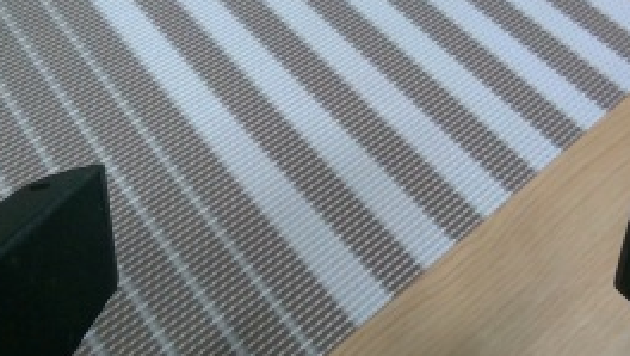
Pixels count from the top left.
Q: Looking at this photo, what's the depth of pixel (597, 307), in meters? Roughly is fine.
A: 0.13
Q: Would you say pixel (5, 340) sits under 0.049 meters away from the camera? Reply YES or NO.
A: NO
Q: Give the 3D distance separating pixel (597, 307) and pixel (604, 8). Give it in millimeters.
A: 108
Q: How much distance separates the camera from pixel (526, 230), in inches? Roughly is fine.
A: 5
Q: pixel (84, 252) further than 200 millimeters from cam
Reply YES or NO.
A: NO
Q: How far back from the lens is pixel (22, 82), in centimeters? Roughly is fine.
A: 15
